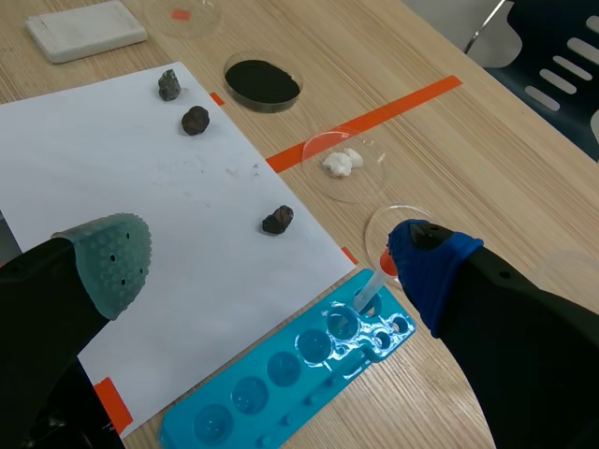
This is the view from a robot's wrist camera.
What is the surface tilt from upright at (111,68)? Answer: ~90°
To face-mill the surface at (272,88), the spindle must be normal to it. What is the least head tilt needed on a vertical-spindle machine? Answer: ~1°
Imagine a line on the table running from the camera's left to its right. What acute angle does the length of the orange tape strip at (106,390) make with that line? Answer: ~53°
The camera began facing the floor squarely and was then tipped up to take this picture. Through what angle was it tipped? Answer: ~32°
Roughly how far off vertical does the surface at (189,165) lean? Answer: ~90°
